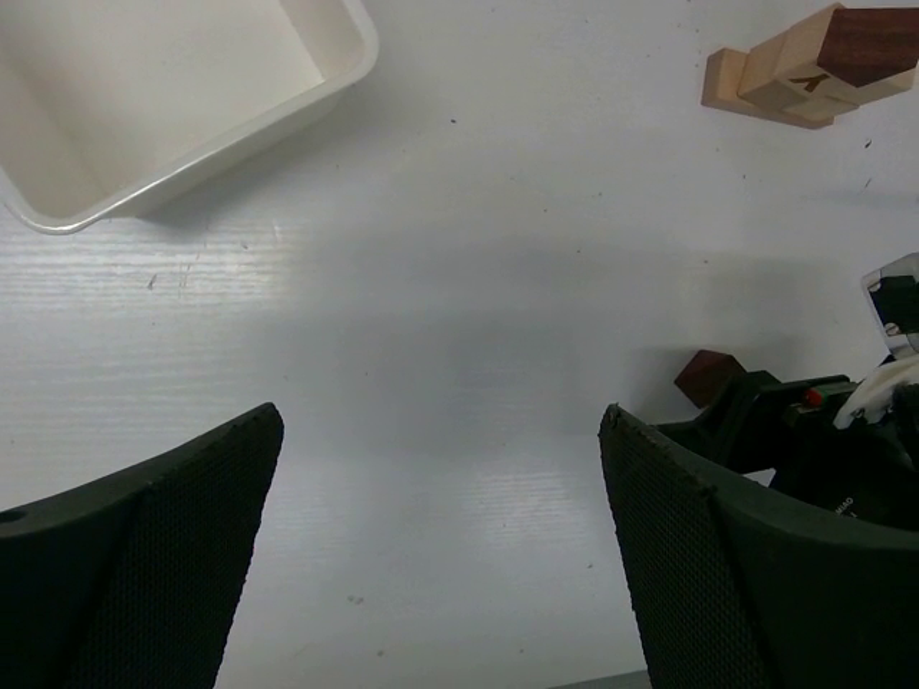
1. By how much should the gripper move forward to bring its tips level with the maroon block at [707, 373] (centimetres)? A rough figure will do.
about 14 centimetres
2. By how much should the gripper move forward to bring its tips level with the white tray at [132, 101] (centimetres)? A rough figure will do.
about 18 centimetres
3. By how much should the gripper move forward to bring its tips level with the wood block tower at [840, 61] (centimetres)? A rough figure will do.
about 21 centimetres
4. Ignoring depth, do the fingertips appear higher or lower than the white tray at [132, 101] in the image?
lower
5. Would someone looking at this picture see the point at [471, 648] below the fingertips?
yes
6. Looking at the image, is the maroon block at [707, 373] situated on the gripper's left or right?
right
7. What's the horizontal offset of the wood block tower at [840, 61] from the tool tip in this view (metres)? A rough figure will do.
0.19 metres right
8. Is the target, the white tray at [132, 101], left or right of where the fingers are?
left
